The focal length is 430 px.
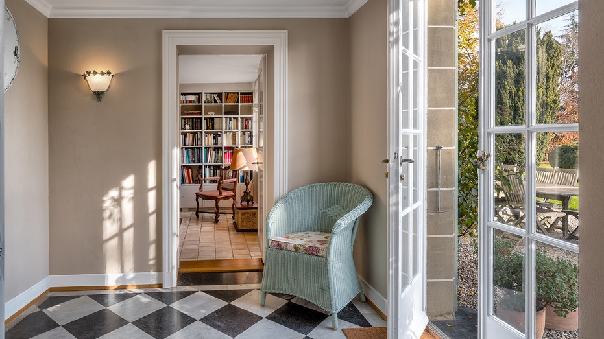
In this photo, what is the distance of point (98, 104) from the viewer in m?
3.69

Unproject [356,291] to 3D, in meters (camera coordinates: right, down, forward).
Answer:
(0.40, 0.90, 3.21)

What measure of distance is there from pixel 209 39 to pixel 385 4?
157 centimetres

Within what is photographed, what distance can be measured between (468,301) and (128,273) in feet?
9.34

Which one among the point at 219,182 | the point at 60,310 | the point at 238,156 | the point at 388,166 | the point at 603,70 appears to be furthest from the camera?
the point at 219,182

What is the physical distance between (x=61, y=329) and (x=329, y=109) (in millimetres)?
2633

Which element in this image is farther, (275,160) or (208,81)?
(208,81)

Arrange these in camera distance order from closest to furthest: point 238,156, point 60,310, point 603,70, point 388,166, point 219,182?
point 603,70
point 388,166
point 60,310
point 238,156
point 219,182

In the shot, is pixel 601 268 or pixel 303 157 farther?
pixel 303 157

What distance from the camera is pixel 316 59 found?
12.6 ft

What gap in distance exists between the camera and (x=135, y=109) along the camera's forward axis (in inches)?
147

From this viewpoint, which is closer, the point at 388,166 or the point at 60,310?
the point at 388,166

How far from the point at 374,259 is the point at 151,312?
5.59 ft

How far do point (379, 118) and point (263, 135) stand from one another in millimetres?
1553

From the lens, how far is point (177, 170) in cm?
380

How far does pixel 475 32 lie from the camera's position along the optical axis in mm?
3598

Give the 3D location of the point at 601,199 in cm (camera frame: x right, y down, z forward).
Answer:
(73, 7, 105)

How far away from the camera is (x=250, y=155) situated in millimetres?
5969

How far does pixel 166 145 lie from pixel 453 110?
2326 millimetres

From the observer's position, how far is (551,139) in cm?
156

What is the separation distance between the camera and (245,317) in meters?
3.11

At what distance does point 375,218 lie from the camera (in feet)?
10.6

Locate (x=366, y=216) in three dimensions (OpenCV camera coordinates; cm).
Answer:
(52, 37, 344)
